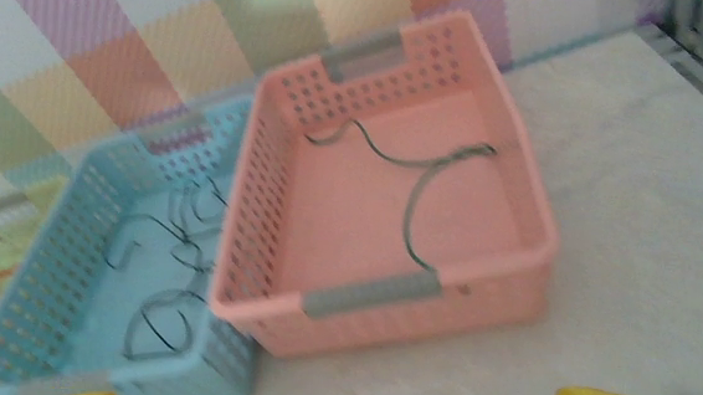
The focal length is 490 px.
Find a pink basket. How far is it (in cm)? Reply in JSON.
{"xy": [317, 273], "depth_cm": 40.3}
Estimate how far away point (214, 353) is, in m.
0.306
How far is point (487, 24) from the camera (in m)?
0.495
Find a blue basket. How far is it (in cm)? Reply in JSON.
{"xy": [66, 332], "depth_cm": 44.3}
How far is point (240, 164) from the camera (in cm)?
40.1
